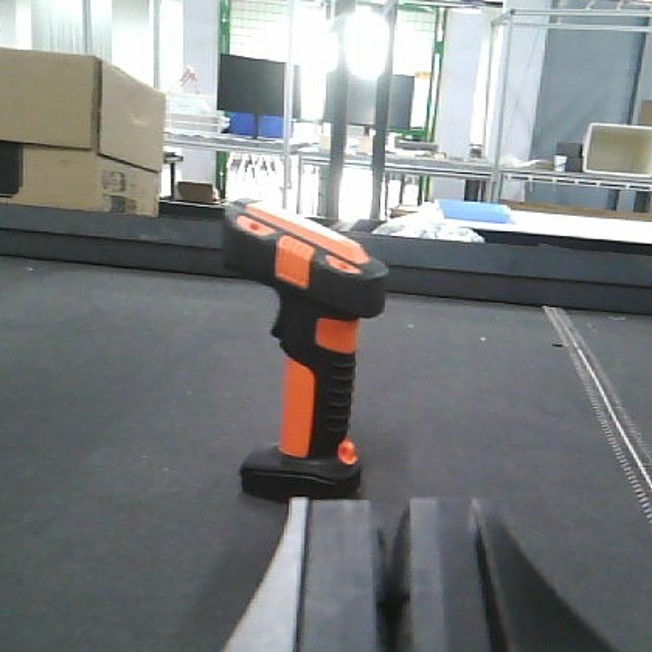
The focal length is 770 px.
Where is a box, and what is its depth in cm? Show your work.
Location: (81, 117)
Edges: (18, 201), (32, 51)
Size in pixels = √((32 − 18)² + (201 − 51)²) = 151 px
Real size ≈ 20.1 cm
Distance from the camera = focal length × real size ÷ size in pixels = 770 × 20.1 ÷ 151 = 102.5 cm
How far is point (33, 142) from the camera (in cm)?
106.0
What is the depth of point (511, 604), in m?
0.092
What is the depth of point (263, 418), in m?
0.629
